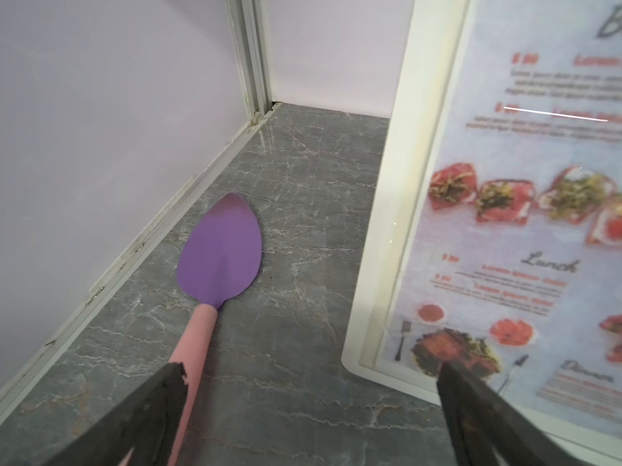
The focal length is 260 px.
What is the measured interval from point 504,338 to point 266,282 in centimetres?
16.0

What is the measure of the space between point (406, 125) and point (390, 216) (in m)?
0.04

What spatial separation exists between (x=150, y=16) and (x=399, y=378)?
1.245ft

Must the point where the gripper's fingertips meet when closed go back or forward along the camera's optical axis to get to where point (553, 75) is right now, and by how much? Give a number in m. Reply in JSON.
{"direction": "back", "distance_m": 0.020}

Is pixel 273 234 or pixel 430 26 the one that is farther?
pixel 273 234

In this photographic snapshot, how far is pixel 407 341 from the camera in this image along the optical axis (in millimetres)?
145

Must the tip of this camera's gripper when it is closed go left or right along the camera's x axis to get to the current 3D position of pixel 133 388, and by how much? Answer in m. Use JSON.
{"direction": "left", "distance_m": 0.116}

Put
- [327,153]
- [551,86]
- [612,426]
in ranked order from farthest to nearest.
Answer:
[327,153], [612,426], [551,86]

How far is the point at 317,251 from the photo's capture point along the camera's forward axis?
0.24 metres

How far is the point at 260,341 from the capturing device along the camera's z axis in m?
0.19

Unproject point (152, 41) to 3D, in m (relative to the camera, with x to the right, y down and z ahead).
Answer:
(-0.167, -0.188, 0.269)

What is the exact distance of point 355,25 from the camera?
13.81 inches

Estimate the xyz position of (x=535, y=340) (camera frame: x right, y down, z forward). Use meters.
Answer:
(0.100, 0.045, 0.120)

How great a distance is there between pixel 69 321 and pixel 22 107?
170mm

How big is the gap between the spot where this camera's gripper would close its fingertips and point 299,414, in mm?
87

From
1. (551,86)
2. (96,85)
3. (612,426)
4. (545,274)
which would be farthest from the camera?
(96,85)

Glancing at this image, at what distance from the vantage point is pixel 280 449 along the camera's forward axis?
0.500 ft

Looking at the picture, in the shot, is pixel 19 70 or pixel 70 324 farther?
pixel 70 324

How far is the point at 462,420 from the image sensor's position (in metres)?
0.08

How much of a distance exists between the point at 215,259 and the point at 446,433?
0.648 feet

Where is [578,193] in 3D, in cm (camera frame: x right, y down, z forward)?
(8.8, -1.2, 8.8)

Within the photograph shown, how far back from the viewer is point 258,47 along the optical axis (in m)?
0.40

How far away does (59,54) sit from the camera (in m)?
0.20

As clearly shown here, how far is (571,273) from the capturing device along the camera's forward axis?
3.97 inches

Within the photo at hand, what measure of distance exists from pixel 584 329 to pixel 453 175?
8.4cm

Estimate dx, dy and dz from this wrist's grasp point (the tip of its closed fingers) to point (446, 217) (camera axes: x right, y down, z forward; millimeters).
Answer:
(55, -55, 10)

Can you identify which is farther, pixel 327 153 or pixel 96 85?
pixel 327 153
